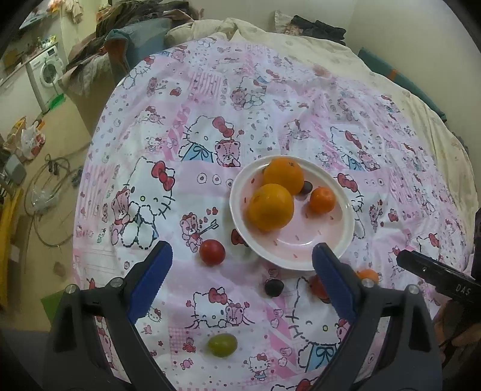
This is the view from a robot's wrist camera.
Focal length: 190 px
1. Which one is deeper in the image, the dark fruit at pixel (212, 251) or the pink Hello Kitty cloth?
the pink Hello Kitty cloth
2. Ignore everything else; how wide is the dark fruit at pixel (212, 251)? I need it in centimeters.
3.1 cm
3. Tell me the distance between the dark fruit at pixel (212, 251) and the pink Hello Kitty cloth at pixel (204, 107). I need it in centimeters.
31.1 cm
